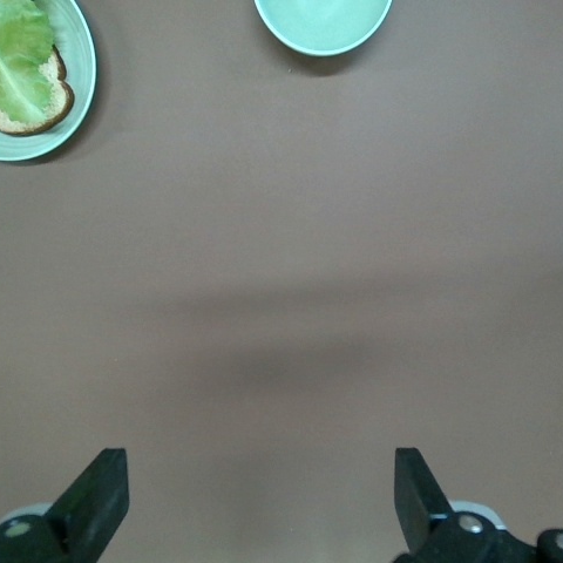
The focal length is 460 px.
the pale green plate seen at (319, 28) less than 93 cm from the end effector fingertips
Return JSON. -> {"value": true}
